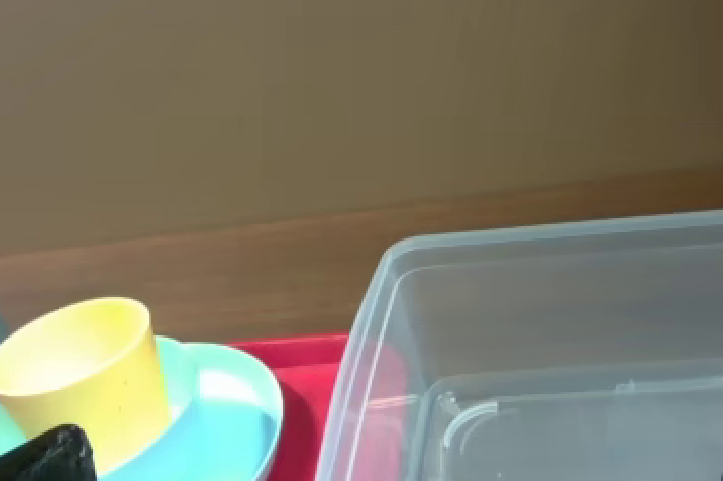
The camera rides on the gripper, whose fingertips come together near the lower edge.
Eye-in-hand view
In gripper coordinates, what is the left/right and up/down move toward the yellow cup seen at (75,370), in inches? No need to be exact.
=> Move the gripper 6in left and 5in down.
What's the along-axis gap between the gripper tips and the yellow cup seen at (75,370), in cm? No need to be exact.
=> About 18cm, forward only.
